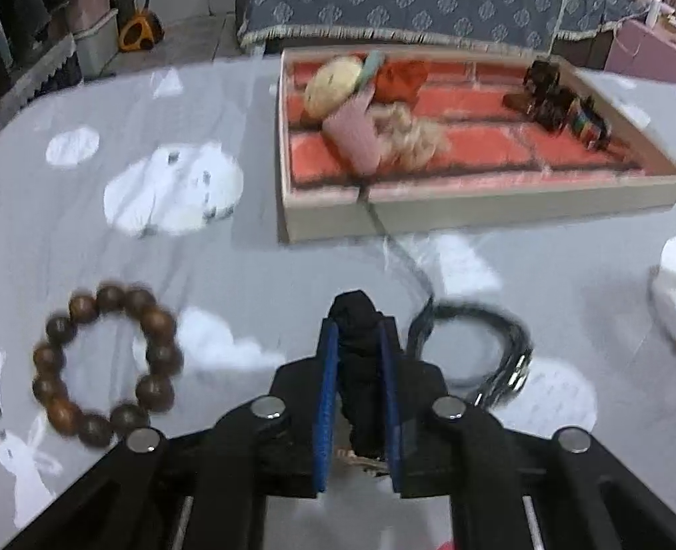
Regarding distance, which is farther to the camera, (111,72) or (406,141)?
(111,72)

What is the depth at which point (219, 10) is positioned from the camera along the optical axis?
2.80 m

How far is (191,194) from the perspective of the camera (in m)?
0.28

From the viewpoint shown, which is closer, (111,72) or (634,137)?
(634,137)

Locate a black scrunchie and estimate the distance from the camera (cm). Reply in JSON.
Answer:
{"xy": [362, 370], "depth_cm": 11.2}

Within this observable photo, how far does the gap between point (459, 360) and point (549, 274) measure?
0.289ft

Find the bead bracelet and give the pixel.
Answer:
[107, 373]

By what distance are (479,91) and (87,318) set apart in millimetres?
413

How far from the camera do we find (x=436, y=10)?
1.30 m

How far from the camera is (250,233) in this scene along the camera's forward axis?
0.26m

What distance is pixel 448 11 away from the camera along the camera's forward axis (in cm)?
130.3

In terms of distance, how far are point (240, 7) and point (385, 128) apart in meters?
2.78

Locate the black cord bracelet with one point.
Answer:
[477, 349]

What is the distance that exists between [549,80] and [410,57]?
0.496 feet

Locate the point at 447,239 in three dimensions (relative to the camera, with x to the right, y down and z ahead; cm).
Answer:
(6.9, -2.2, 25.3)

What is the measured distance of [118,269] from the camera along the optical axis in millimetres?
233

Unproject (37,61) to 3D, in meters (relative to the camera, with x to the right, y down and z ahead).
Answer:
(-1.535, -0.989, 1.431)

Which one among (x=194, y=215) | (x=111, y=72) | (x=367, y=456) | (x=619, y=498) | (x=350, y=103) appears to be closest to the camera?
(x=619, y=498)

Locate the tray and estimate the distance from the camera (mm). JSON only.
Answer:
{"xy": [489, 210], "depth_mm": 244}

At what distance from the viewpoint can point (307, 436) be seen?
74 millimetres

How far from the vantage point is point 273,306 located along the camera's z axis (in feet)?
0.73
